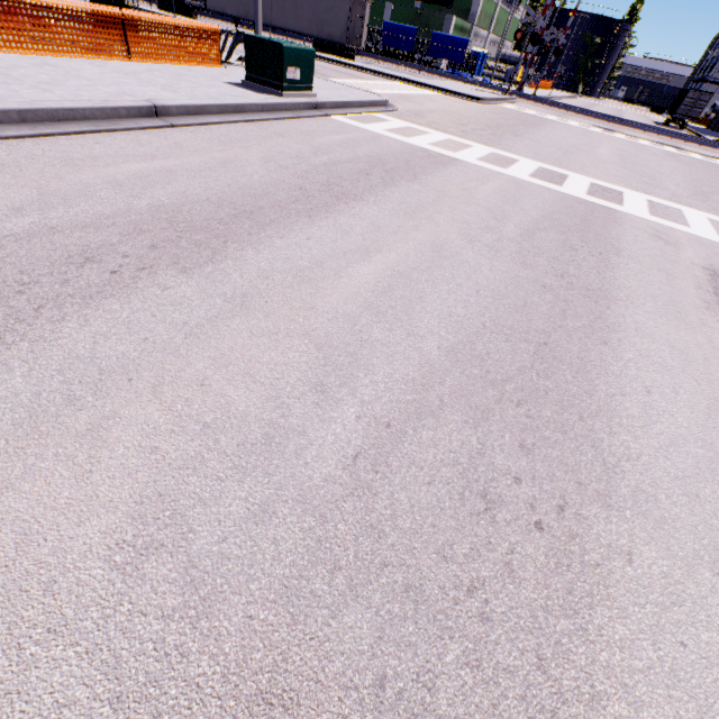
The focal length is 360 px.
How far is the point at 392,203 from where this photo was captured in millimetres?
5688

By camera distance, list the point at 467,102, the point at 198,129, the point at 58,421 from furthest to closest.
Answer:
the point at 467,102 → the point at 198,129 → the point at 58,421

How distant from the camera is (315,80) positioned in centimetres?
1383

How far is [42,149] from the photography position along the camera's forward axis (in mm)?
4859

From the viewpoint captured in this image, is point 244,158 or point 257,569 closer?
point 257,569

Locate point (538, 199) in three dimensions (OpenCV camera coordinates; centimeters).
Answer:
(371, -332, 745)

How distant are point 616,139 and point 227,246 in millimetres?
24734

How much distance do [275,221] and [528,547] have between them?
4.18 m

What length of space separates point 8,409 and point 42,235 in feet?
7.21

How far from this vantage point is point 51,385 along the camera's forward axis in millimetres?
2186

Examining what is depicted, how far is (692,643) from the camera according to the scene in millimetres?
1743

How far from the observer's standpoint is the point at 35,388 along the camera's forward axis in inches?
84.8

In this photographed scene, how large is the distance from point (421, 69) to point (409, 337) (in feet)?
134

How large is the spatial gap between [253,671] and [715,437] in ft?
11.9

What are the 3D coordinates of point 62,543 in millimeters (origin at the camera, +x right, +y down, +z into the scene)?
(-1324, 818, 1602)

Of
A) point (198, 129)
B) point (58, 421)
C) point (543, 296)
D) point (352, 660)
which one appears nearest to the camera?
point (352, 660)

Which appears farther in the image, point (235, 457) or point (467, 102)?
point (467, 102)

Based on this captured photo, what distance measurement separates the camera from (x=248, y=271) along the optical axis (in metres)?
3.52

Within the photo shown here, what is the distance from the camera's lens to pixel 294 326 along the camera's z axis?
301cm

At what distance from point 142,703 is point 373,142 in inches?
394

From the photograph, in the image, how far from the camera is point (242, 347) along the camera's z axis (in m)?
2.71

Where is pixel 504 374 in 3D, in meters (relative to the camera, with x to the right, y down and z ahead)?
(1.22, 0.13, 3.02)

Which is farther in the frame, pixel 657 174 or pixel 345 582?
pixel 657 174
